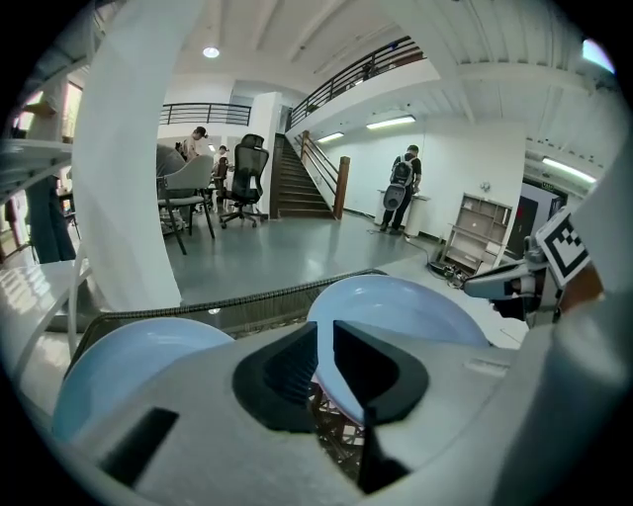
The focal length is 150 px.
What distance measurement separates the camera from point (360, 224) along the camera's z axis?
2839mm

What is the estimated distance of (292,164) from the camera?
3.672 metres

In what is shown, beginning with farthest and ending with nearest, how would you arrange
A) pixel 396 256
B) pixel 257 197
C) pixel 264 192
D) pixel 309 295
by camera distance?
pixel 264 192 > pixel 257 197 > pixel 396 256 > pixel 309 295

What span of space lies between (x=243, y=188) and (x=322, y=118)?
9.846 ft

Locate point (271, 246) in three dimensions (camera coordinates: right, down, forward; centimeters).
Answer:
(-47.5, -3.6, 138.0)

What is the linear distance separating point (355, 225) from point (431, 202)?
163.7 cm

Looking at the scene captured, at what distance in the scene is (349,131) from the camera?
3812mm

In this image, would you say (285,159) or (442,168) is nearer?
(442,168)

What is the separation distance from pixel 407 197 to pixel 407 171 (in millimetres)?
425

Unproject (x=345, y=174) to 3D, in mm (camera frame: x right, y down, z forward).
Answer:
(473, -1484, 2711)

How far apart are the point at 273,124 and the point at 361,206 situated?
118.48 inches

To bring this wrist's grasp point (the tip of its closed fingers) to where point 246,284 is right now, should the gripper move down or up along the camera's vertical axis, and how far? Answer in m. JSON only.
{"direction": "down", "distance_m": 0.151}

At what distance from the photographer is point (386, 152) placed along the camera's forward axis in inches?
120.70

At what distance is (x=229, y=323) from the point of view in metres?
0.187

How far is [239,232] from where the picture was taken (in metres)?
1.600

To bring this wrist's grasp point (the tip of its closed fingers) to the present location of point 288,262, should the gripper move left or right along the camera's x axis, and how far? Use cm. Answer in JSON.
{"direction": "left", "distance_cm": 26.7}

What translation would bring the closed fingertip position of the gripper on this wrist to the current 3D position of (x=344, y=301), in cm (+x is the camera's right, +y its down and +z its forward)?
(3.0, 3.0, 12.2)

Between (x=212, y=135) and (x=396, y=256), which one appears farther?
(x=212, y=135)

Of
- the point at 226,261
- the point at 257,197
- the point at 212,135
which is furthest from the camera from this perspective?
the point at 212,135

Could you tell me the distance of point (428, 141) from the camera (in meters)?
2.202

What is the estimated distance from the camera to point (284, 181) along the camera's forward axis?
10.067 feet

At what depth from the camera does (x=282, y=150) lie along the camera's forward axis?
6.591 feet

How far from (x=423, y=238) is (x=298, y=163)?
370.0 centimetres

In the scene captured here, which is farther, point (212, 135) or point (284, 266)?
point (212, 135)

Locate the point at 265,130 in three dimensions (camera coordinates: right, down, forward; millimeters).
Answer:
(-860, -1845, 1862)

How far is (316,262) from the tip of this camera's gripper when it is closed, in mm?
1102

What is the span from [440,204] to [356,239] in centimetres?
199.5
